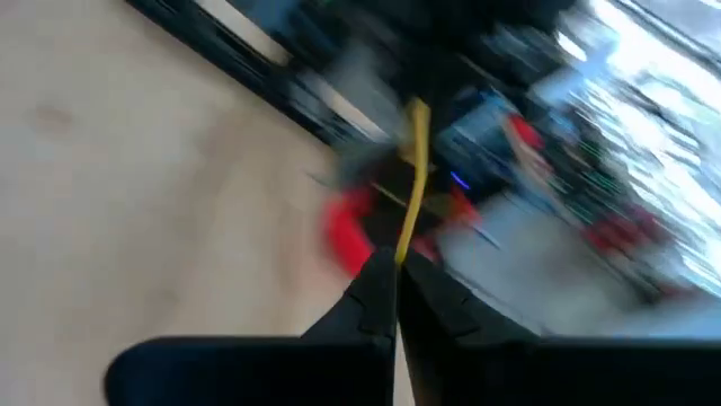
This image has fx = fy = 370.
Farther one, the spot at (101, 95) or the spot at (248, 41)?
the spot at (248, 41)

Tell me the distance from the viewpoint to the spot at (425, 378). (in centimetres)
7.2 cm

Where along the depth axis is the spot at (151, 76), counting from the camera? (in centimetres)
39.8 cm

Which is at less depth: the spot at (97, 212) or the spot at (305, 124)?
the spot at (97, 212)

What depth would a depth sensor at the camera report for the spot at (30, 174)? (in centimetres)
25.9 cm

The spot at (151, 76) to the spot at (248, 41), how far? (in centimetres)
15.8 cm

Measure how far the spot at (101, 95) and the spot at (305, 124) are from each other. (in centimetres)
29.6 cm

